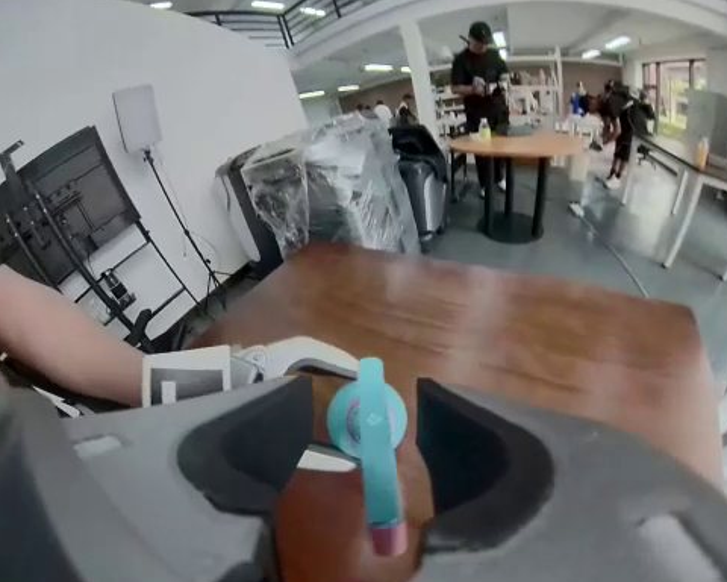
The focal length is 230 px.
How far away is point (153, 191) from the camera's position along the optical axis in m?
1.19

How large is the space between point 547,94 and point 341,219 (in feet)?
12.16

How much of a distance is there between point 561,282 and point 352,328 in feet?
1.36

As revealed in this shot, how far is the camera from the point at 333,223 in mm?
917

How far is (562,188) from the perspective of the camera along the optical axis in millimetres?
1943

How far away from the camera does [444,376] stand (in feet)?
1.04

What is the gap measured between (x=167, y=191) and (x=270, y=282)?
1.52 m

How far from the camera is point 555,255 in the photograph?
1345 millimetres

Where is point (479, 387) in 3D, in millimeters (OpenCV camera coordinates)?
(159, 136, 291)

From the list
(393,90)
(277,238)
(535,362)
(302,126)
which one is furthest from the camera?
(393,90)

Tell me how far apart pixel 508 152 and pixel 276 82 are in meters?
2.36

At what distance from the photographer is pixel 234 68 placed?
4.461ft

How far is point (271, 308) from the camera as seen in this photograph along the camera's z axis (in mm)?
523

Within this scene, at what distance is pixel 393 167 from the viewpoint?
1.06m

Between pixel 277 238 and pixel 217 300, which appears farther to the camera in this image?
pixel 217 300

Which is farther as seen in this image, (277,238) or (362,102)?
(362,102)

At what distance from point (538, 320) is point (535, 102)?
3.81 meters

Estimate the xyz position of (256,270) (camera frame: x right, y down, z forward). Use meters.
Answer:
(-0.946, -0.167, 1.914)

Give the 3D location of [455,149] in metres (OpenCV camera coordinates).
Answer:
(0.627, -0.944, 1.308)

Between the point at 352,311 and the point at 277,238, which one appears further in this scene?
the point at 277,238

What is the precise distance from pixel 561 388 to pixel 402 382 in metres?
0.23

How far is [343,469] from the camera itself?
0.19 meters

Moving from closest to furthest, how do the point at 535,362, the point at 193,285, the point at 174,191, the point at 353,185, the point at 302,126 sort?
1. the point at 535,362
2. the point at 353,185
3. the point at 174,191
4. the point at 193,285
5. the point at 302,126
